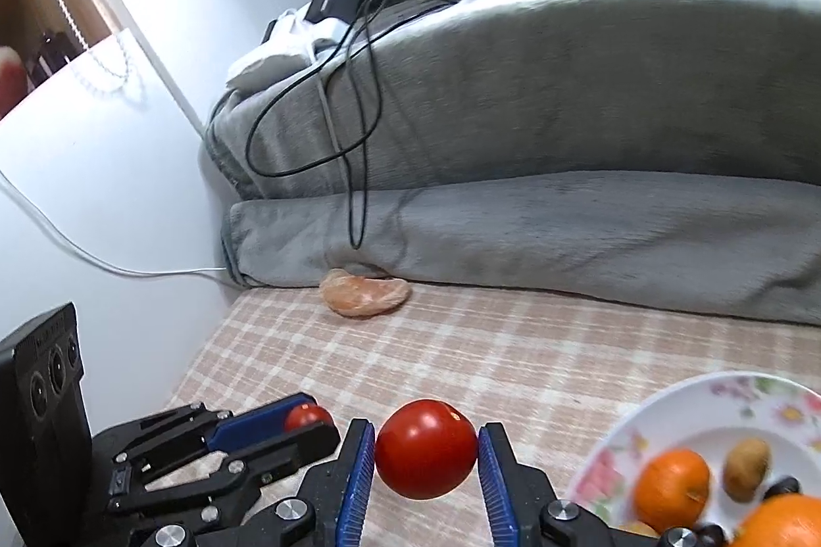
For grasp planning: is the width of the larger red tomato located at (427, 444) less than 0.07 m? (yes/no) Yes
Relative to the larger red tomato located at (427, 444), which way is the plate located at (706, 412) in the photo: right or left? right
